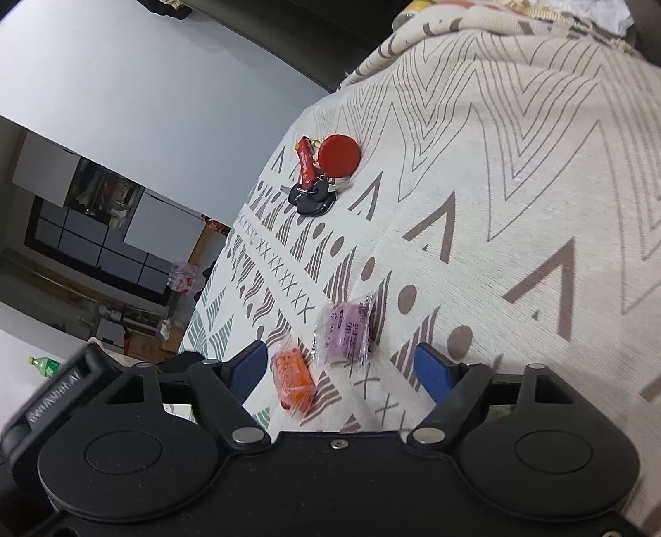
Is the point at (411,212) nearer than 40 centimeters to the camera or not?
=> Yep.
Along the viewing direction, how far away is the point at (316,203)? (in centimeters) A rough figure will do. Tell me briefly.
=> The estimated depth of the point at (316,203) from the camera is 30 centimeters.
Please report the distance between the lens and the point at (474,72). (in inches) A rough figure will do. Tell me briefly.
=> The depth of the point at (474,72) is 6 inches.
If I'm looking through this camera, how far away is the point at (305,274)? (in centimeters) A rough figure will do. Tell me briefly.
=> From the viewpoint of this photo, the point at (305,274) is 28 centimeters away.
